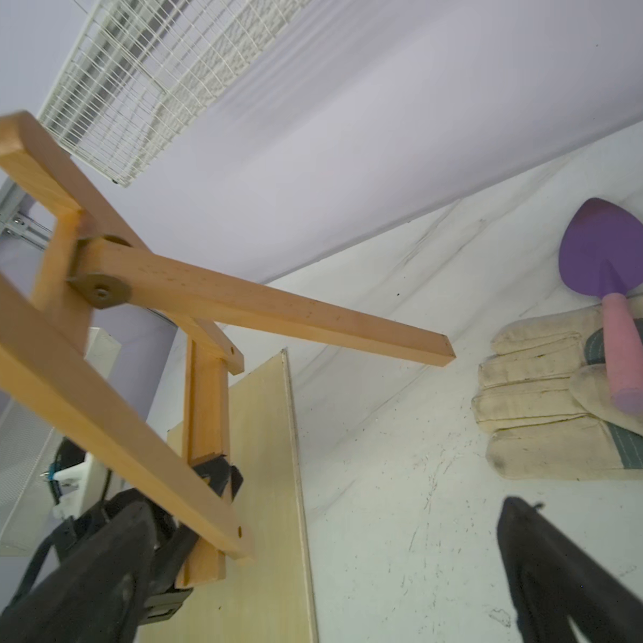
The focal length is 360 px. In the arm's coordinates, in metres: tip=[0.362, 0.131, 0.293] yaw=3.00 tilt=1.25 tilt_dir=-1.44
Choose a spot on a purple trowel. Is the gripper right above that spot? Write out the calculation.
Purple trowel: at (608, 262)
Where the gripper would land: (557, 596)
Gap right in the image: about 0.132 m
Gap up in the image: about 0.231 m
Image right, in the arm's axes = (cos(yaw), sin(yaw)) = (cos(3.00), sin(3.00)) = (-0.990, 0.141)
Image up, in the arm's axes = (-sin(yaw), cos(yaw)) = (-0.141, -0.990)
Move = gap right * image right + gap up * image up = 0.132 * (-0.990, 0.141) + 0.231 * (-0.141, -0.990) = (-0.163, -0.210) m
New position = tip + move = (0.362, 0.131) + (-0.163, -0.210) = (0.199, -0.079) m
Length of the move = sqrt((-0.163)^2 + (-0.210)^2) = 0.266 m
Lined up (within 0.02 m)? 0.266 >= 0.02, so no
